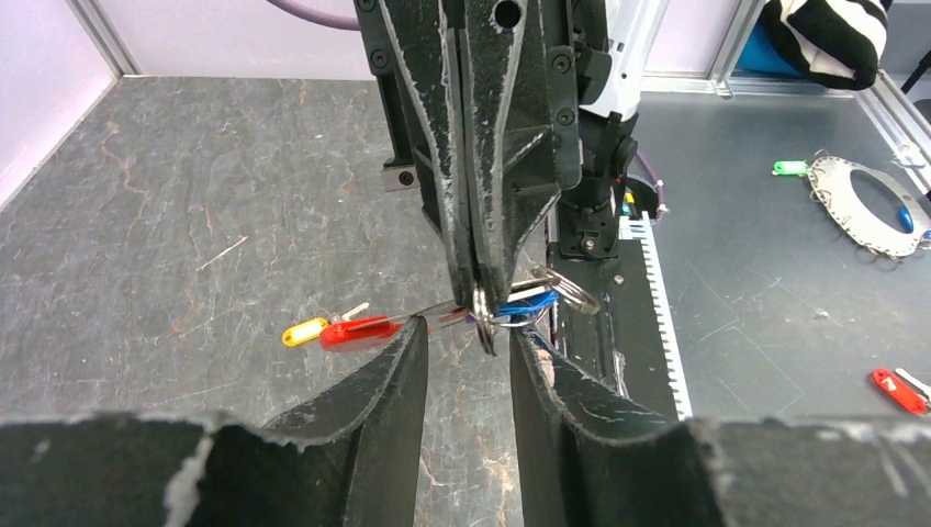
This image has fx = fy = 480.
What lateral offset separates the yellow-capped key located at <305, 332> from the gripper's fingertips?
left 17.3 cm
What advance is still needed to bring the fingertips level with the yellow-capped key located at <305, 332>?
~18.3 cm
